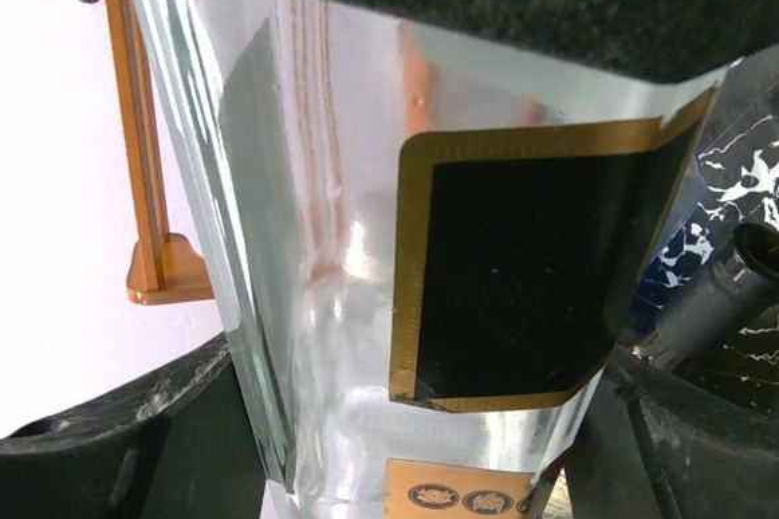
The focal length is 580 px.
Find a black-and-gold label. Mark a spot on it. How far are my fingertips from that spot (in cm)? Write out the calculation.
Where the fingertips would meet: at (415, 317), depth: about 14.9 cm
Black-and-gold label: at (532, 205), depth: about 6.6 cm
Ahead = object depth - fingertip depth = 6.6 - 14.9 = -8.3 cm
Right of the fingertips: about 1.5 cm
Down from the fingertips: about -2.2 cm
Distance = sqrt(ahead^2 + right^2 + down^2) = sqrt((-8.3)^2 + 1.5^2 + (-2.2)^2) = 8.7 cm
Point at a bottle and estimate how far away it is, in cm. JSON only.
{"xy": [433, 172], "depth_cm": 6.5}
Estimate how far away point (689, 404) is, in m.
0.085
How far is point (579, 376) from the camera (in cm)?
8.3
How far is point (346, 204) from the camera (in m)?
0.069
